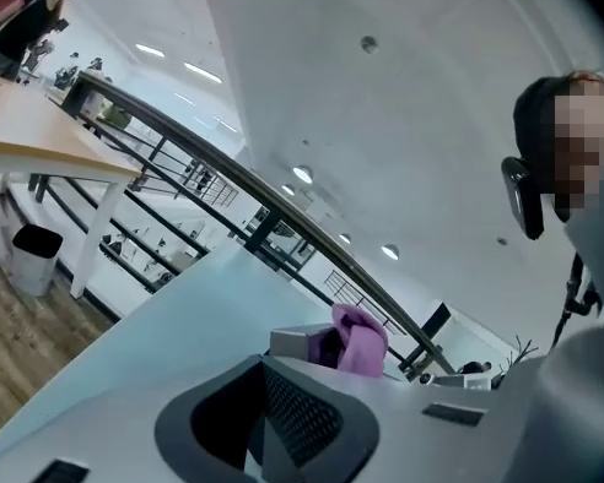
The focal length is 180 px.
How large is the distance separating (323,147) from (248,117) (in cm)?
192.3

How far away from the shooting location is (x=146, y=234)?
9.249 ft

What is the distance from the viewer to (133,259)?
2.859 metres

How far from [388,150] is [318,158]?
1972 mm

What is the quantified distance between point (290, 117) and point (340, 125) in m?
1.182

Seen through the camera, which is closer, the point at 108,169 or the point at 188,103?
the point at 108,169

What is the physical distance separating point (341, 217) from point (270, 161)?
324.3cm

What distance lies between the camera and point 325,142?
4.140m

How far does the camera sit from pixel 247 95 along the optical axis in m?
2.475

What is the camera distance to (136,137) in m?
1.367

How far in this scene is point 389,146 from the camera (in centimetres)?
324.8

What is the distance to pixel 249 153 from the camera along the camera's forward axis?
5.341 metres

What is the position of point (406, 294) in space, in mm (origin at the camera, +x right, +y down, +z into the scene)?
(3226, 1542, 5301)

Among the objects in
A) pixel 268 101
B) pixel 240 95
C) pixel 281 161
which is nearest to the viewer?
pixel 240 95

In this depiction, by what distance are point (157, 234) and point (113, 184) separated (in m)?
3.553

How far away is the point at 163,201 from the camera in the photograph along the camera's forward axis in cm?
243.0

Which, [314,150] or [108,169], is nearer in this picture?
[108,169]

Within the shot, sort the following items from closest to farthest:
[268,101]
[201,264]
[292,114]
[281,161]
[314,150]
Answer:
[201,264] < [268,101] < [292,114] < [314,150] < [281,161]

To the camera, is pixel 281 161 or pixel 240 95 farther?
pixel 281 161

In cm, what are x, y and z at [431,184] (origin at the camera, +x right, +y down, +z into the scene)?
(248.4, -110.2, 327.2)

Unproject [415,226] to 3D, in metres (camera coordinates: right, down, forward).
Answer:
(2.897, -0.421, 4.547)

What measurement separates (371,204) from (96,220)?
5.542m

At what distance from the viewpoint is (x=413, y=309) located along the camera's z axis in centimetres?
490.9
